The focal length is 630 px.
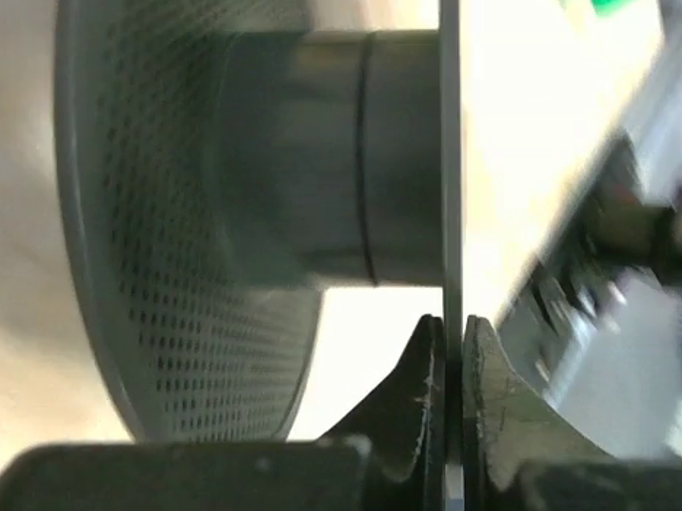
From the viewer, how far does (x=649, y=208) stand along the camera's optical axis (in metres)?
0.485

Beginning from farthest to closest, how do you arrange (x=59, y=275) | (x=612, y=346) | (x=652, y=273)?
1. (x=612, y=346)
2. (x=652, y=273)
3. (x=59, y=275)

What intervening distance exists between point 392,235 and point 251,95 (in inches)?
2.00

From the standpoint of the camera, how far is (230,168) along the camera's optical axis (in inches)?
6.56

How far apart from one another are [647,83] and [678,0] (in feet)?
0.479

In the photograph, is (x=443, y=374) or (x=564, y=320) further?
(x=564, y=320)

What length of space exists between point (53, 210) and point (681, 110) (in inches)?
25.53

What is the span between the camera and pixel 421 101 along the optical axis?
0.160 meters

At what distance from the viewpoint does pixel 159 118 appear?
0.470ft

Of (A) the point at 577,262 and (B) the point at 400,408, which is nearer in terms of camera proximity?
(B) the point at 400,408

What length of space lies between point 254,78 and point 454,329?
0.298ft

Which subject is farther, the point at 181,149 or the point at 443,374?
the point at 181,149

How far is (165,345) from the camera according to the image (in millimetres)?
147

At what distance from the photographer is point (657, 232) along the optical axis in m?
0.465

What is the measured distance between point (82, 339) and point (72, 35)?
0.495ft

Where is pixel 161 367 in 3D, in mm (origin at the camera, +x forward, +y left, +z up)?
(145, 38, -24)

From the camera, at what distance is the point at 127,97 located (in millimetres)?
132

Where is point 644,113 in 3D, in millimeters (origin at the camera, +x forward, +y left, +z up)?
(576, -297, 140)

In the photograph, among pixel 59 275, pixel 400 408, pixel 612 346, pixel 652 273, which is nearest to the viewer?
pixel 400 408

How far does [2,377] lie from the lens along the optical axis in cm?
22.8

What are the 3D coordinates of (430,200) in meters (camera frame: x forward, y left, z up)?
(0.161, -0.023, 0.014)

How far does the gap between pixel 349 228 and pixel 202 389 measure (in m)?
0.053

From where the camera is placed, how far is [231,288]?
0.574 ft
